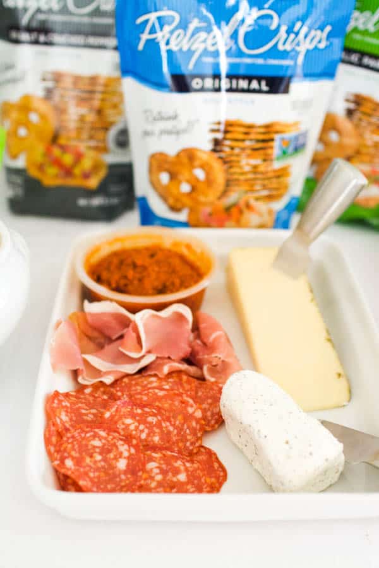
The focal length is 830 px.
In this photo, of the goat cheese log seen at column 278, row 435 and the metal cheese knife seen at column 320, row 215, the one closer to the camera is the goat cheese log.
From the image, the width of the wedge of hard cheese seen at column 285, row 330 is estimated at 53 millimeters.
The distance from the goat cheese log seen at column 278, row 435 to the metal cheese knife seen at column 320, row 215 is 178 millimeters.
